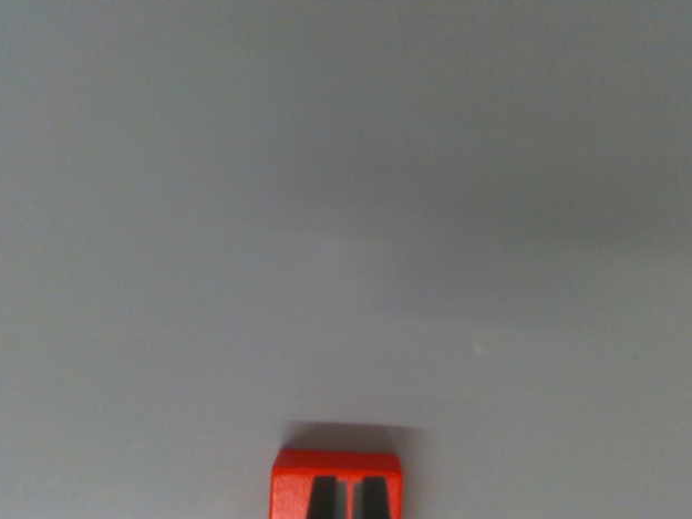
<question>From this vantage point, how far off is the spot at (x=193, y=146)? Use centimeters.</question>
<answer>24.7 centimeters or so.</answer>
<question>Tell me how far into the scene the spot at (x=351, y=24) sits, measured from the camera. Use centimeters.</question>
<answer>Somewhere near 24.5 centimeters.</answer>
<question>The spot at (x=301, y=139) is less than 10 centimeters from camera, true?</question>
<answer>Nope.</answer>
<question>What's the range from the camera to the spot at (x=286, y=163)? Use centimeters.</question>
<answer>It's about 24.6 centimeters away.</answer>
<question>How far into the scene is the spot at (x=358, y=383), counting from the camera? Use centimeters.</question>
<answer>It's 24.6 centimeters away.</answer>
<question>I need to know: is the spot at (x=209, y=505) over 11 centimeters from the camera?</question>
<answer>Yep.</answer>
